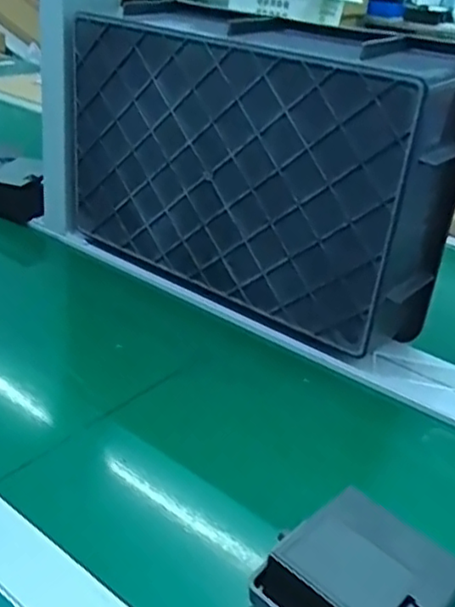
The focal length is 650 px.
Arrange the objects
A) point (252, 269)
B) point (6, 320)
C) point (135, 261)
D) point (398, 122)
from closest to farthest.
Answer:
point (398, 122) < point (252, 269) < point (135, 261) < point (6, 320)

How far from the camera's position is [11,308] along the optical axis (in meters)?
0.868

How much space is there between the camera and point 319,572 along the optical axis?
0.351m

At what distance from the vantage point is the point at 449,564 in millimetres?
378

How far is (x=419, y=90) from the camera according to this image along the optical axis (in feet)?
1.545

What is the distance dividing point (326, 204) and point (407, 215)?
0.067 m

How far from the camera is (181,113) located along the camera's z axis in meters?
0.618

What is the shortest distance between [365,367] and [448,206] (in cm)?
16.4

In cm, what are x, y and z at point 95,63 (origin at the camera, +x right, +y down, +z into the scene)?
(-13.7, -24.9, 66.7)

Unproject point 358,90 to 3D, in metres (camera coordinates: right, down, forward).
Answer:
(0.099, -0.161, 0.494)

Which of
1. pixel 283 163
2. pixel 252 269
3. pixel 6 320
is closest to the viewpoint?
pixel 283 163

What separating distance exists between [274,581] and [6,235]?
2.006 feet

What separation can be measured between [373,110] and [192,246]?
0.800ft

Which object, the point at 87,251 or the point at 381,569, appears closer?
the point at 381,569

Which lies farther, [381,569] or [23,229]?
[23,229]

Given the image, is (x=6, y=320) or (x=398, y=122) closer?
(x=398, y=122)

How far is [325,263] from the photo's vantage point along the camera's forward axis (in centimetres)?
57.3

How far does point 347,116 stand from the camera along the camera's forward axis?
1.675ft

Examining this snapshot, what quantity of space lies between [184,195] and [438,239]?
246 millimetres

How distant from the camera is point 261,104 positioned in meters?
0.558

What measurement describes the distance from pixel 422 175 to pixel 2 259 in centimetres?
55.6

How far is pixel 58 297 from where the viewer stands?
0.884 m

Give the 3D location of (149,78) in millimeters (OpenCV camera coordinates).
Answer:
(-75, -217, 622)
